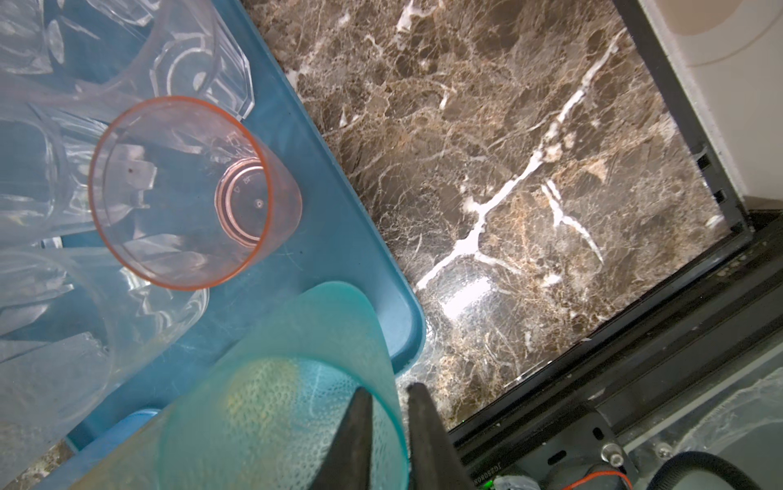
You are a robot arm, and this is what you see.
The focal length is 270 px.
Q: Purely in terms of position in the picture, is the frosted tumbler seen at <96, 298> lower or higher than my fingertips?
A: In the picture, the frosted tumbler seen at <96, 298> appears higher than the fingertips.
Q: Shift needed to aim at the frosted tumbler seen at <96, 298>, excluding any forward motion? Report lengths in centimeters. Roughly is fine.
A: Needs 13 cm left and 2 cm up to point at the frosted tumbler seen at <96, 298>.
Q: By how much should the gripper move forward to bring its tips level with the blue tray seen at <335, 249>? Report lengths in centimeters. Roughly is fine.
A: 11 cm in the pointing direction.
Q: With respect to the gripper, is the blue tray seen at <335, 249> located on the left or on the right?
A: It's left for the blue tray seen at <335, 249>.
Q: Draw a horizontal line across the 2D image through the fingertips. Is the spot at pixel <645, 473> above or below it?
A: The spot at pixel <645, 473> appears below the fingertips in the 2D image.
